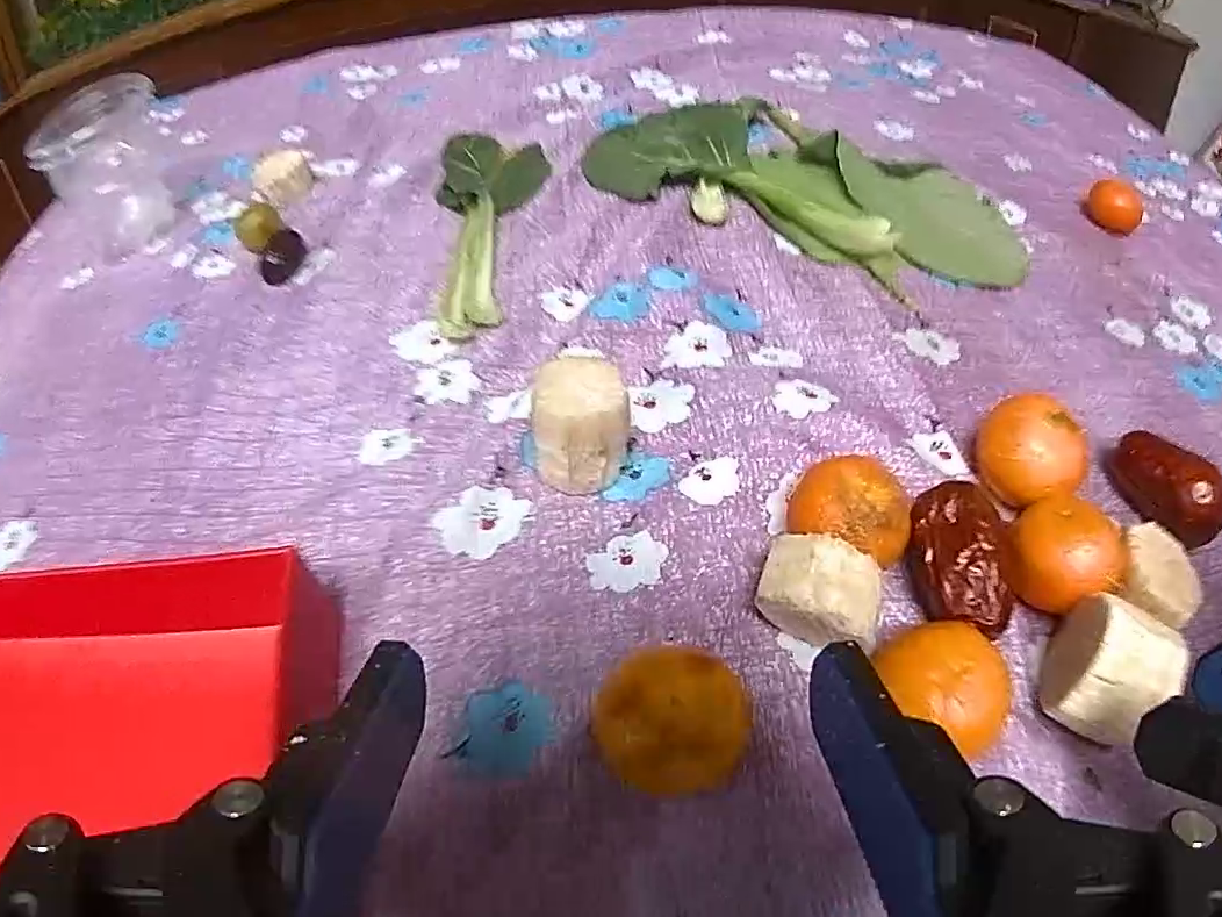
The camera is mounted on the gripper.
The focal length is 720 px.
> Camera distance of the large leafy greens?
29.0 centimetres.
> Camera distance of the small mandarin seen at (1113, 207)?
30.2 centimetres.
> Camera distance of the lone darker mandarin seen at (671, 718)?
13.6 centimetres.
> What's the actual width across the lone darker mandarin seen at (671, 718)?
3.4 centimetres.
